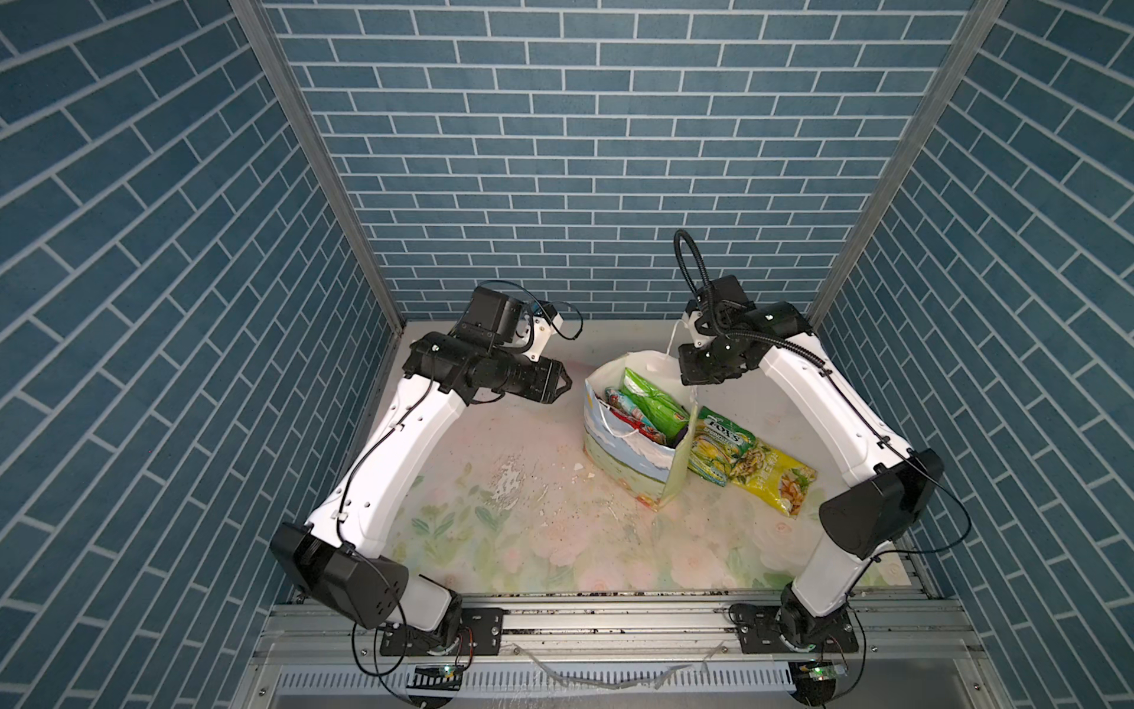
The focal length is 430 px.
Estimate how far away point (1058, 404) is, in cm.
61.7
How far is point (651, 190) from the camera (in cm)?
96.3
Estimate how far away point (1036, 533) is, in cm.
65.0
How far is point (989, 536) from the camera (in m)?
0.726
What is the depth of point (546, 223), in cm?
103.0
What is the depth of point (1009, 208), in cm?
68.5
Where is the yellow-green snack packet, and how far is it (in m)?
(762, 470), 0.913 m
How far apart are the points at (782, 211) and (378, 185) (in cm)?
91.6
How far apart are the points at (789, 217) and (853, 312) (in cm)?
30.1
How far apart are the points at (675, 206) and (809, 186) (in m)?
0.294
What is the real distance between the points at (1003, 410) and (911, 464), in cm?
41.2
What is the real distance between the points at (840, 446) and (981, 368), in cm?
45.8
